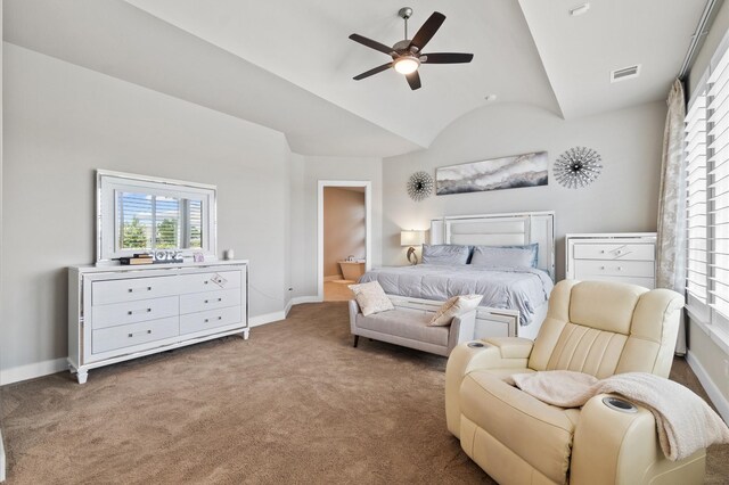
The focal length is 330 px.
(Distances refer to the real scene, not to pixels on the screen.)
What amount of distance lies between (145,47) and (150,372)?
9.42 feet

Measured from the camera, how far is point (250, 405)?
2426mm

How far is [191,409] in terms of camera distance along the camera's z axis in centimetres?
238

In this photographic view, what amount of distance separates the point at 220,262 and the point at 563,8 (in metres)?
3.91

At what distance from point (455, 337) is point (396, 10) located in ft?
9.99

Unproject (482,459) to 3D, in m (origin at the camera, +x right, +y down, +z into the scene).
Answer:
(0.57, 1.04, 1.60)

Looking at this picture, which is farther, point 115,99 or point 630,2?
point 115,99

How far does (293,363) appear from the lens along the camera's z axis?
3.24 meters

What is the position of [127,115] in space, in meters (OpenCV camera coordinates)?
(-2.48, -1.33, 3.48)

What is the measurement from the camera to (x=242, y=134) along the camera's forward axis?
4547mm

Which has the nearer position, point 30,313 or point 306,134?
point 30,313

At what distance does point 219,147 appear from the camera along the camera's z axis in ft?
14.1

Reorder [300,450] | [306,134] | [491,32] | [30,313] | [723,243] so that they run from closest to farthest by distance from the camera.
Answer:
1. [300,450]
2. [723,243]
3. [30,313]
4. [491,32]
5. [306,134]

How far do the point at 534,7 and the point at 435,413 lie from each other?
302 centimetres

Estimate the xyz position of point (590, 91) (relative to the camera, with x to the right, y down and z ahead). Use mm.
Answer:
(2594, -1732, 3820)

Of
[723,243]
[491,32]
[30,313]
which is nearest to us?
[723,243]

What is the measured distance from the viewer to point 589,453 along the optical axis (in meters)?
1.20

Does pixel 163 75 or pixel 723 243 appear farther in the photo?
pixel 163 75

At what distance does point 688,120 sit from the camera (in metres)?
3.23

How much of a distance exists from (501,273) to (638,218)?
205cm

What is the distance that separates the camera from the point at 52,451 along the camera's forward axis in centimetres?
190

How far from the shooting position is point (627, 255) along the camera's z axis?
385 centimetres

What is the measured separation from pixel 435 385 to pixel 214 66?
11.6 feet
